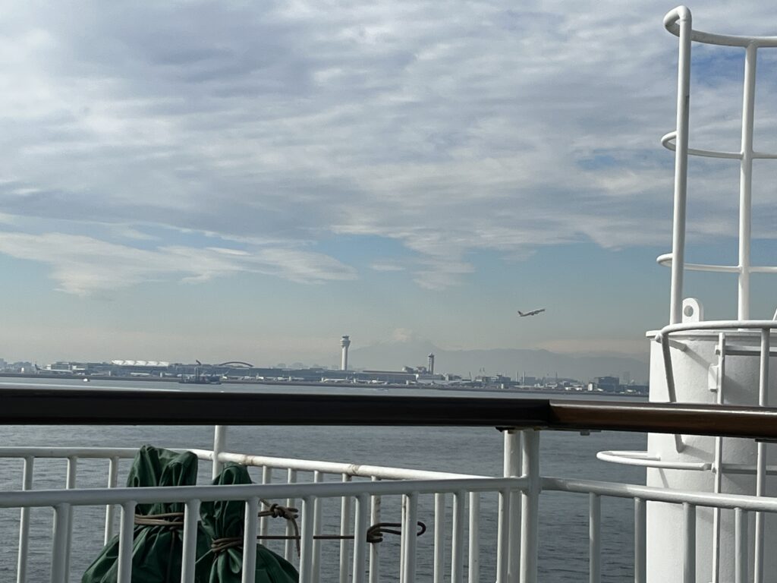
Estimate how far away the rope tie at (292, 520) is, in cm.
238.5
